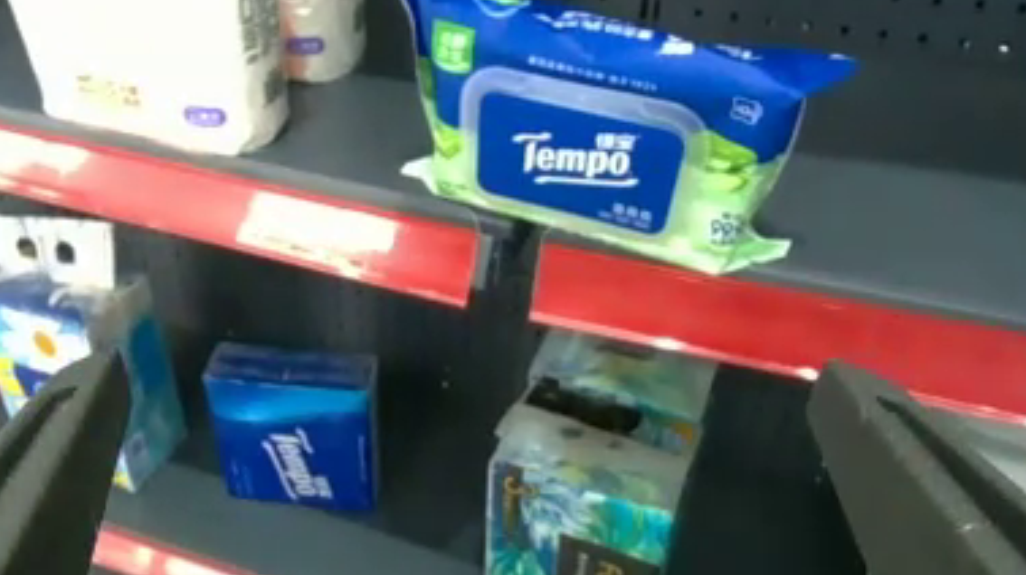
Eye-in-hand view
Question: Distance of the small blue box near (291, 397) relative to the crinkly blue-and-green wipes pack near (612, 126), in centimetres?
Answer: Around 44.3 centimetres.

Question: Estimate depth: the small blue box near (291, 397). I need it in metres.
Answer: Around 0.777 metres.

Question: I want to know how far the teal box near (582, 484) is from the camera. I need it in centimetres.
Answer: Around 61.2 centimetres.

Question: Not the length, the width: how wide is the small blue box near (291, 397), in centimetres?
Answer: Around 14.5 centimetres.

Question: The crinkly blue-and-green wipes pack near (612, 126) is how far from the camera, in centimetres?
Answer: Around 39.3 centimetres.

